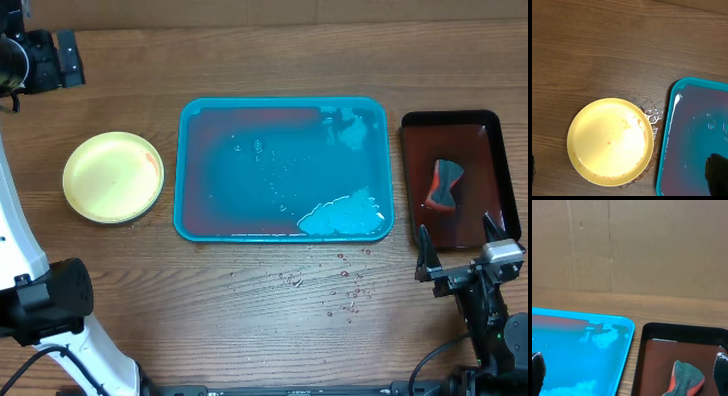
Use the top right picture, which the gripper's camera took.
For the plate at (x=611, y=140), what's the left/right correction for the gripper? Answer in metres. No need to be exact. 0.02 left
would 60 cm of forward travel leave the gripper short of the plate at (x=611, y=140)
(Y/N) N
